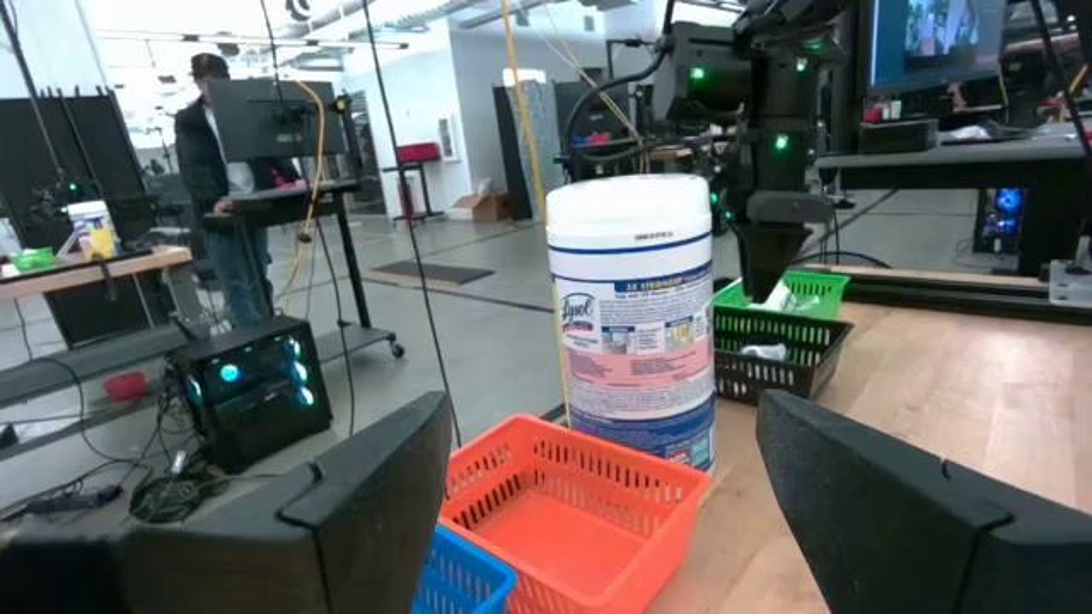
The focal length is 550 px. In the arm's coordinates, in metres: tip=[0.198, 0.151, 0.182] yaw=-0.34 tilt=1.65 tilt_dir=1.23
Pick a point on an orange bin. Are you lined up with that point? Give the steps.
Orange bin: pixel (572, 502)
Going straight down, the gripper lands: below the picture
Gap right in the picture ≈ -0.018 m
Gap up in the picture ≈ 0.229 m
Picture right, in the arm's axes = (cos(yaw), sin(yaw)) = (cos(-0.34), sin(-0.34)) = (0.943, -0.333)
Picture up, in the arm's axes = (-sin(yaw), cos(yaw)) = (0.333, 0.943)
Move = gap right × picture right + gap up × picture up = -0.018 × (0.943, -0.333) + 0.229 × (0.333, 0.943) = (0.059, 0.222) m
New position = tip + move = (0.198, 0.151) + (0.059, 0.222) = (0.257, 0.373) m
Length of the move = √(0.059² + 0.222²) = 0.230 m
Lined up (within 0.02 m)? 0.230 ≥ 0.02, so no
